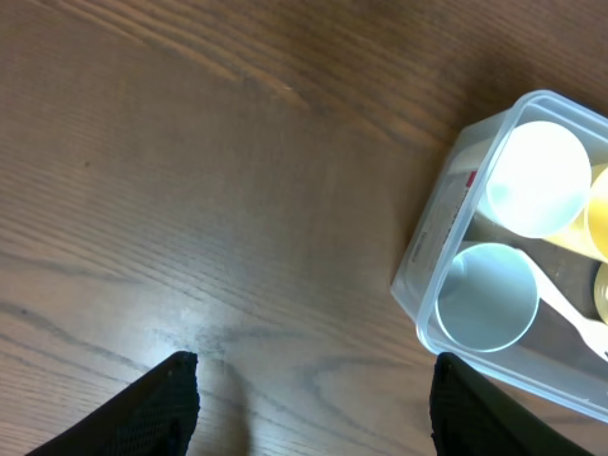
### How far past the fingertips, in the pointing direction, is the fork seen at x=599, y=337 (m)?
0.231m

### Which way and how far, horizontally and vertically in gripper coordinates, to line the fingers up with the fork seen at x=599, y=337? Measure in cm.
right 27.7cm, then down 19.0cm

